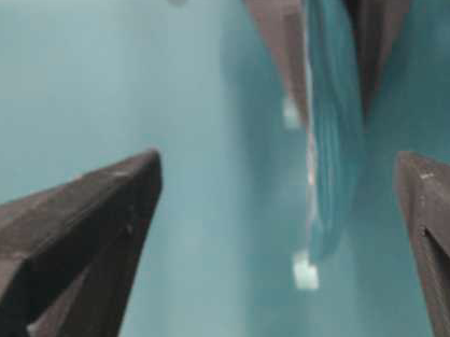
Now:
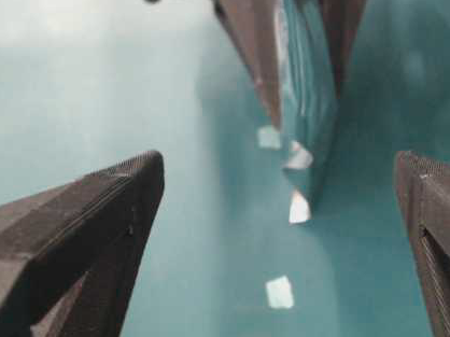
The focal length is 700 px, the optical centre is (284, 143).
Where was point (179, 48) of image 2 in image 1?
[201, 13]
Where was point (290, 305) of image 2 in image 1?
[315, 287]
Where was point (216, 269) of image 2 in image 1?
[244, 248]
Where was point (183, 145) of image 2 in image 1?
[209, 122]
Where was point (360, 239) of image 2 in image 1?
[382, 223]
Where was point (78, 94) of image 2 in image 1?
[98, 62]
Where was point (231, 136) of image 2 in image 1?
[257, 113]
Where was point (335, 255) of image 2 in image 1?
[357, 238]
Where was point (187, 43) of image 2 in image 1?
[210, 7]
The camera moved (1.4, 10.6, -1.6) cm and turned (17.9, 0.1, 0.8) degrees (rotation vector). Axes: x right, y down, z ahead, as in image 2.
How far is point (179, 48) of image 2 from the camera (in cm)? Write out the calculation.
In image 1: (201, 13)
Lens distortion: small
Without the rotation = (201, 13) rotated by (-17.9, -0.1, -0.8) degrees = (200, 235)
Parallax in y = 235 − 48 = 187 px
Pixels from centre = 235 − 143 = 92 px
Depth = (focal length × move down − pixels from centre × move ahead) ÷ parallax = (700 × 10.6 − 92 × (-1.6)) ÷ 187 = (7420 − (-147.2)) ÷ 187 = 7567.2 ÷ 187 = 40.5 cm
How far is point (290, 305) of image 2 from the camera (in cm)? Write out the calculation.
In image 1: (315, 287)
Lens distortion: small
Without the rotation = (315, 287) rotated by (-17.9, -0.1, -0.8) degrees = (322, 539)
Parallax in y = 539 − 305 = 234 px
Pixels from centre = 539 − 143 = 396 px
Depth = (focal length × move down − pixels from centre × move ahead) ÷ parallax = (700 × 10.6 − 396 × (-1.6)) ÷ 234 = (7420 − (-633.6)) ÷ 234 = 8053.6 ÷ 234 = 34.4 cm
